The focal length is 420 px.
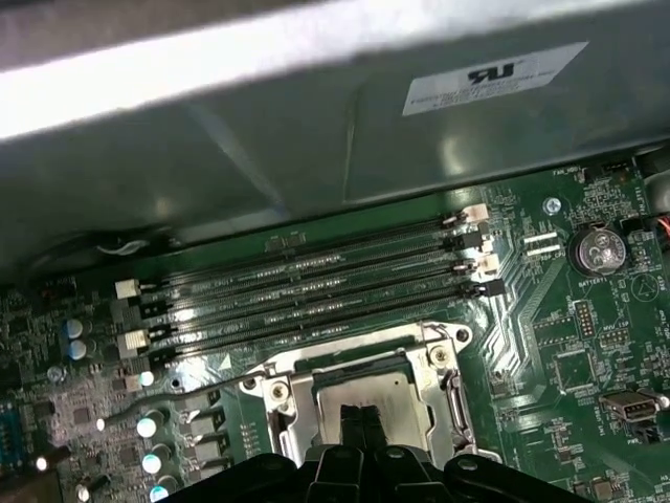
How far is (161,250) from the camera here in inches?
7.13

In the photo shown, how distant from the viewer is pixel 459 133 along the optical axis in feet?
0.35

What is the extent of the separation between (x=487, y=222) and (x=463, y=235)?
16 millimetres

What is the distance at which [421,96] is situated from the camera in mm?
77

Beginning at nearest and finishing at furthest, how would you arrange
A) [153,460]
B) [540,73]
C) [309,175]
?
1. [540,73]
2. [309,175]
3. [153,460]

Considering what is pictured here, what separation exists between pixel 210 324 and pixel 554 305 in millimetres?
150

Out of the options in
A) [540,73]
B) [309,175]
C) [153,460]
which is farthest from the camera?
[153,460]

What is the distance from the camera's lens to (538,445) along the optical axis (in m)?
0.18

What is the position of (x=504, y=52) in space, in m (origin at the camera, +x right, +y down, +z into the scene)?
(0.027, -0.033, 0.066)

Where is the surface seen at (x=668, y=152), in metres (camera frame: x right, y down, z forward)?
(0.146, -0.045, 0.179)

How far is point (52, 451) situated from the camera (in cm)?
17.3

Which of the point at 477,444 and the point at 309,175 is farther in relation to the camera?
the point at 477,444

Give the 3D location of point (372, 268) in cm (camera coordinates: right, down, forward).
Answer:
(1.6, 0.5, 18.0)

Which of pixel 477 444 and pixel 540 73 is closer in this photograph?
pixel 540 73

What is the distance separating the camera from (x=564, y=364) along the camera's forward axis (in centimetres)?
18.0

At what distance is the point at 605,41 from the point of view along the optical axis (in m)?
0.07

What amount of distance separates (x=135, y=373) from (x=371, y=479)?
0.348 feet

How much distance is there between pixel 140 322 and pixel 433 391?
12.6 cm

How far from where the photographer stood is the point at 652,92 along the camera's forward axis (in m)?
0.11

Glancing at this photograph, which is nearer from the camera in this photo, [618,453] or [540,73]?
[540,73]

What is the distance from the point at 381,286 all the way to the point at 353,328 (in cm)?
2.2

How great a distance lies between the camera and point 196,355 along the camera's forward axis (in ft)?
0.59
